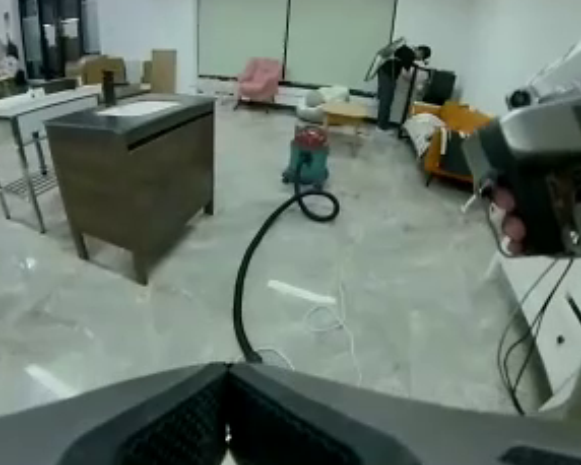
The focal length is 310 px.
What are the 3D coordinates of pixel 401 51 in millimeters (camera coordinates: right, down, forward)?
(1604, -2425, 3869)

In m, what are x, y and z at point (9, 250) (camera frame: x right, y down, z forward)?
(-1.592, 0.127, 1.305)

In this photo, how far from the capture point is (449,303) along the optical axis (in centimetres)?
155.9

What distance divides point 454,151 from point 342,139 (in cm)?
162.7

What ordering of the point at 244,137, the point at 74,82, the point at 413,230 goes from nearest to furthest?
the point at 74,82, the point at 413,230, the point at 244,137

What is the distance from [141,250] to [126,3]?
6365 mm

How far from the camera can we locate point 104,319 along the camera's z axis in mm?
1121

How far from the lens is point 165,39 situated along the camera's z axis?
4998 millimetres

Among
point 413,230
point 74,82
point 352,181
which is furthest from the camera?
point 352,181

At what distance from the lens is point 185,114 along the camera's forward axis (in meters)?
1.335

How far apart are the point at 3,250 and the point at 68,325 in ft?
2.695

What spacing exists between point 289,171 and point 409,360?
1.724 meters

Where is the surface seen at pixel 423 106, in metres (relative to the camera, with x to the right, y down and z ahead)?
(1.802, -1.621, 3.882)

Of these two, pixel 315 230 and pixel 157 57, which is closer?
pixel 315 230

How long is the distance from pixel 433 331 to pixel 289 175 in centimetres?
161.1

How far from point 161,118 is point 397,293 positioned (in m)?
1.396

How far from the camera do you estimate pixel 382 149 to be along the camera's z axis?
12.541 ft

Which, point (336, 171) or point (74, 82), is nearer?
point (74, 82)

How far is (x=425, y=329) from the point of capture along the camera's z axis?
1.387 m

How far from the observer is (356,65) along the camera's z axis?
4.853 metres

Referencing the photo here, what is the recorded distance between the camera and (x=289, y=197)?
2.319m

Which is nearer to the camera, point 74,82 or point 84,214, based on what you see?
point 84,214

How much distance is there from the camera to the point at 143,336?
1.102m
